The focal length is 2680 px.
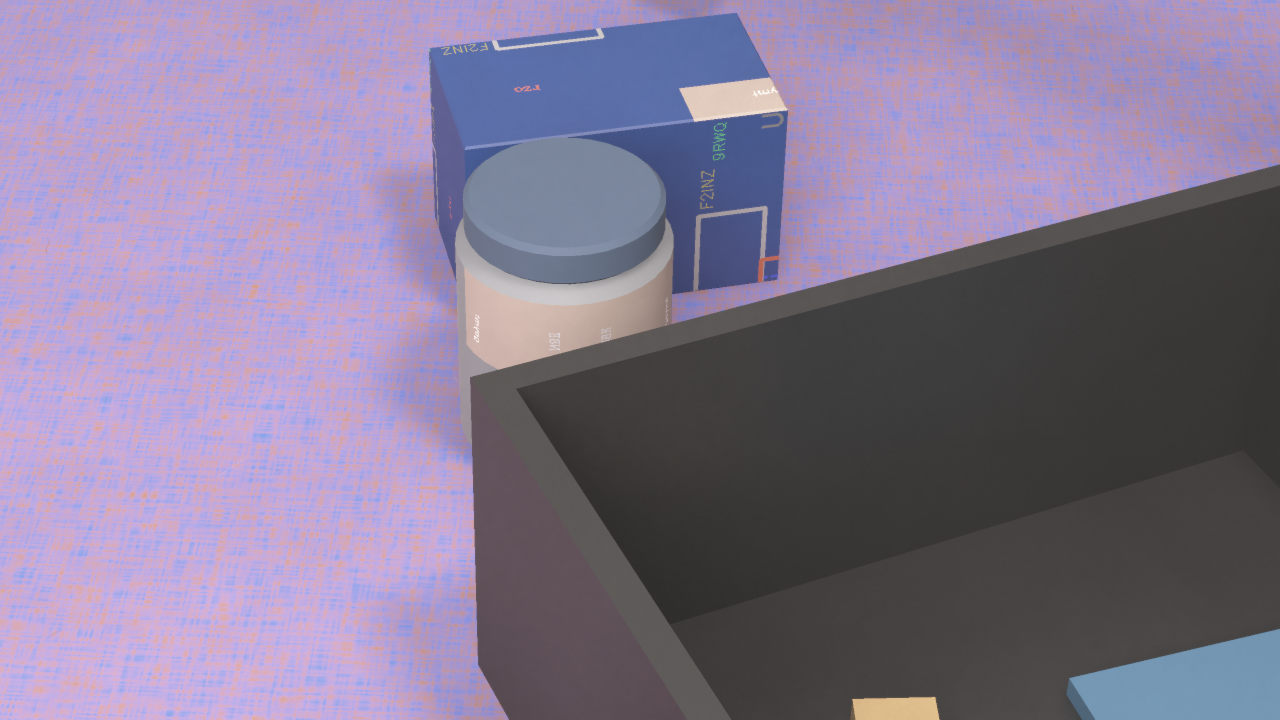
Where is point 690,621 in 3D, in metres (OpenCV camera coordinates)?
(0.017, 0.086, 0.884)

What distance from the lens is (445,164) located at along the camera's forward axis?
1016 millimetres

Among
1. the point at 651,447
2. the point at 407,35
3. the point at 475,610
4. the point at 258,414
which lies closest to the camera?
the point at 651,447

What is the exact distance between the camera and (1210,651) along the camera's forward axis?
0.87 m

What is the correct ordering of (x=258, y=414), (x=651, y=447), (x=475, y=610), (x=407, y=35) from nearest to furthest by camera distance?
(x=651, y=447) < (x=475, y=610) < (x=258, y=414) < (x=407, y=35)

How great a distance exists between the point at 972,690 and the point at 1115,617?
0.06 meters

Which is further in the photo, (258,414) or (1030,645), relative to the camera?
(258,414)

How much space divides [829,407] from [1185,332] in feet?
0.45

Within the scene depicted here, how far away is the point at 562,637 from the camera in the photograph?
0.77m

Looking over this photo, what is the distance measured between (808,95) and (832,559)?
30.3 cm

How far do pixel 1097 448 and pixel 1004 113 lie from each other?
25.0cm

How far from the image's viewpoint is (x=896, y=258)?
105.0 cm

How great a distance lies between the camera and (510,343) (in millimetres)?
901

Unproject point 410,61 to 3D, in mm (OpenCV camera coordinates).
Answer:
(-99, -129, 1157)

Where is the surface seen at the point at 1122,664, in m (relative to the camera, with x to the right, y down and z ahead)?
(0.157, 0.099, 0.872)

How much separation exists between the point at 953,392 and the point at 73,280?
35.8 centimetres

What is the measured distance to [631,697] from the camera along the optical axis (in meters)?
0.73

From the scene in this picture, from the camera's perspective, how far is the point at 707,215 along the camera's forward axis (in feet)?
3.31

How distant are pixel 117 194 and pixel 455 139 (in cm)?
17.0

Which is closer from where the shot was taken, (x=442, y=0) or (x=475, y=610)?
(x=475, y=610)

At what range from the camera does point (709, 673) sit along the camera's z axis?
865 millimetres

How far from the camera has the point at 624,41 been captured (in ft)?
3.35

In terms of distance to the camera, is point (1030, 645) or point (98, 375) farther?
point (98, 375)
